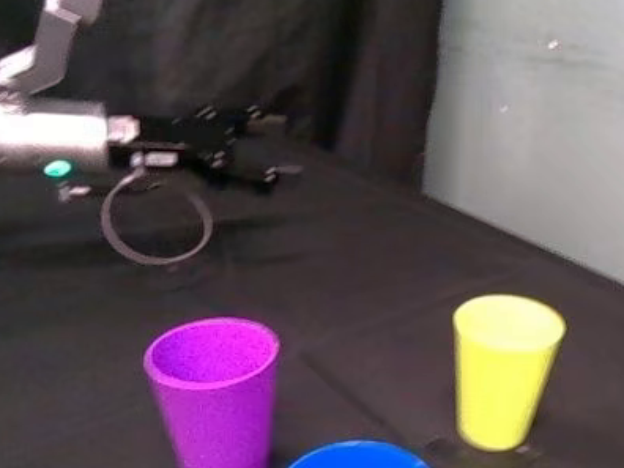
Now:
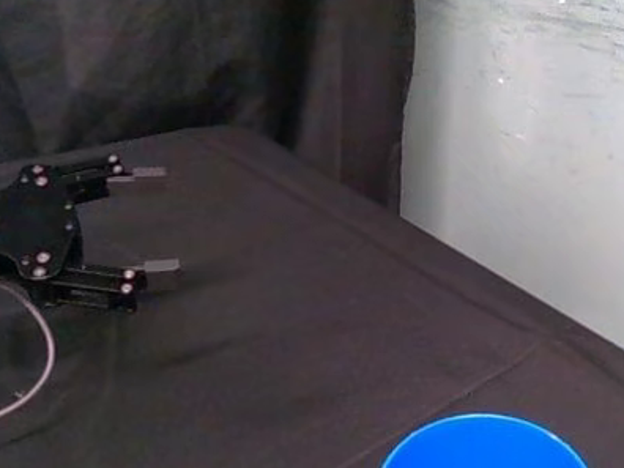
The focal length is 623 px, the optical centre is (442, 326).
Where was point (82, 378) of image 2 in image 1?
[212, 264]
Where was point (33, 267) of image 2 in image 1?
[213, 160]
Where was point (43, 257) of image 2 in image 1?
[220, 154]
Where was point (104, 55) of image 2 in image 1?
[200, 72]
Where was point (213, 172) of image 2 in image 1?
[279, 163]
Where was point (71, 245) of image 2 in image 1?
[235, 151]
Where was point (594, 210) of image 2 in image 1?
[577, 208]
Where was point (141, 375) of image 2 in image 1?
[253, 265]
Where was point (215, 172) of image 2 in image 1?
[280, 163]
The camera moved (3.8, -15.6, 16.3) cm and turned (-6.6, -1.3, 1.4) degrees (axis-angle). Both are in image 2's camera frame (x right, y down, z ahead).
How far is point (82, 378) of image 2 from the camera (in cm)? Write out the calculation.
Same point in image 1: (212, 264)
Lens distortion: small
With the camera's turn undone = (212, 264) rotated by (6.6, 1.3, -1.4) degrees = (222, 197)
Parallax in y = 197 - 378 = -181 px
Pixels from centre = 197 - 326 = -129 px
Depth = (focal length · move down - pixels from centre · move ahead) / parallax = (623 · (-15.6) - (-129) · 16.3) / (-181) = (-9718.8 - (-2102.7)) / (-181) = -7616.1 / (-181) = 42.1 cm
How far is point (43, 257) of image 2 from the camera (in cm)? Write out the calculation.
Same point in image 1: (220, 154)
Lens distortion: small
With the camera's turn undone = (220, 154) rotated by (6.6, 1.3, -1.4) degrees = (222, 81)
Parallax in x = 222 - 43 = 179 px
Pixels from centre = 222 - 442 = -220 px
Depth = (focal length · move right - pixels from centre · move ahead) / parallax = (623 · 3.8 - (-220) · 16.3) / 179 = (2367.4 - (-3586)) / 179 = 5953.4 / 179 = 33.3 cm
